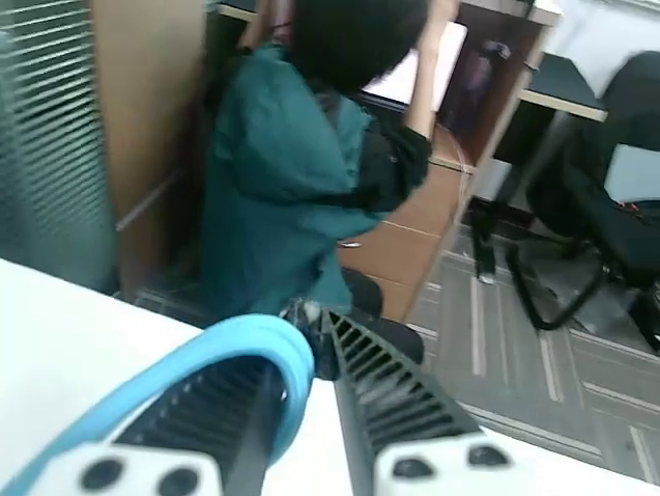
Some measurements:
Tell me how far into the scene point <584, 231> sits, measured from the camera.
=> 5.5 ft
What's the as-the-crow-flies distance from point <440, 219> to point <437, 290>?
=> 1.8 ft
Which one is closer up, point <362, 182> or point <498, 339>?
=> Point <362, 182>
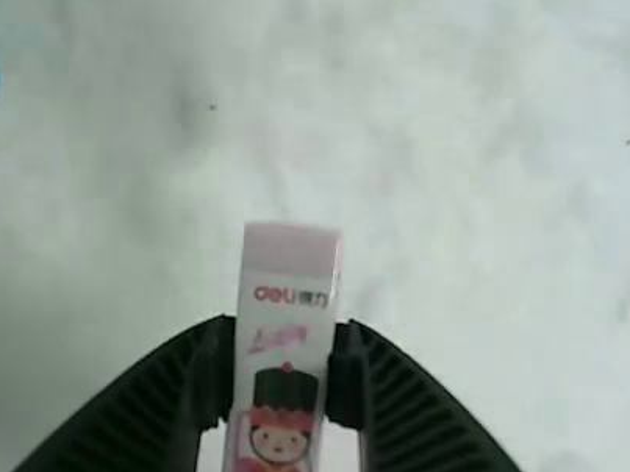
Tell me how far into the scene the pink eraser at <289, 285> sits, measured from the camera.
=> 0.4 ft
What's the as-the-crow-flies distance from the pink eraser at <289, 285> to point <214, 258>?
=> 0.2 ft
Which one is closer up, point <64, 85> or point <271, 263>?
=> Point <271, 263>
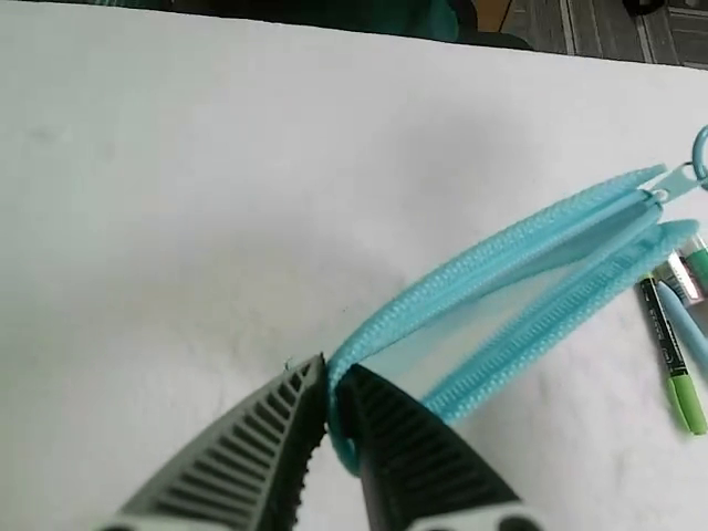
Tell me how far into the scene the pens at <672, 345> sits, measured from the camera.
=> 1.1 ft
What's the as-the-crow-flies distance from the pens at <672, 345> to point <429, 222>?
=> 0.6 ft
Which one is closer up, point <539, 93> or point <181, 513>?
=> Point <181, 513>
